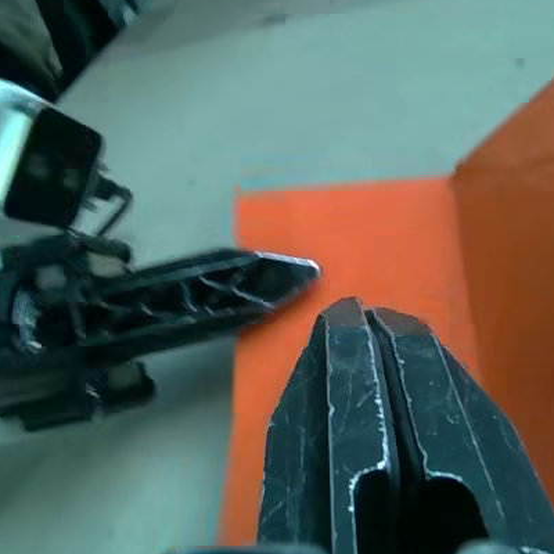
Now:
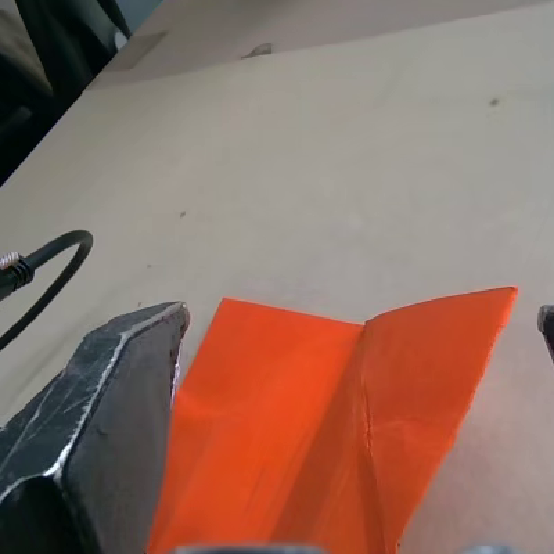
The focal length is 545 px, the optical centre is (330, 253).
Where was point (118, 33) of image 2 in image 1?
[126, 7]
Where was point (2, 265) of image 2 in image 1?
moved
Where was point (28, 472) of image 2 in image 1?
on the gripper
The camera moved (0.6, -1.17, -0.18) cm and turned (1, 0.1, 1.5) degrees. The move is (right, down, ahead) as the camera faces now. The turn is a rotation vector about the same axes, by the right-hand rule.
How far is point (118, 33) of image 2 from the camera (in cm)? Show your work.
In image 1: (126, 7)
Lens distortion: small
Corrected for the turn = (126, 7) rotated by (-1, -0.1, -1.5) degrees = (120, 24)
Shift in y = 24 - 33 = -9 px, too small to triangulate
Estimated depth ~ 75.7 cm
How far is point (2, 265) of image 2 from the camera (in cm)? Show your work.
In image 1: it moved, so can't triangulate
Estimated depth ~ 18.2 cm
